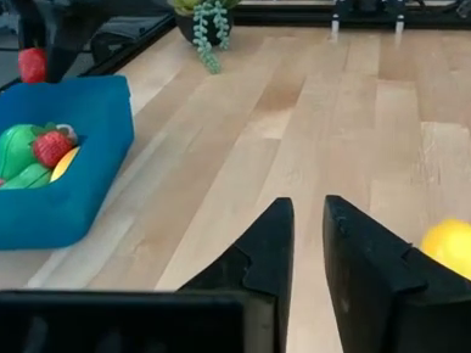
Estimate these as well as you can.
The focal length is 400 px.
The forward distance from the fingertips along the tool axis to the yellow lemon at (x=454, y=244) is 4 inches.
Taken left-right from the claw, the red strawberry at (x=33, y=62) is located 8 inches left.
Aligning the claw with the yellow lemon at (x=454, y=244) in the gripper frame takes 4 inches right and 3 inches down.
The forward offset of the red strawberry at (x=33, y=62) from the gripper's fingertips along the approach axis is 10 inches.
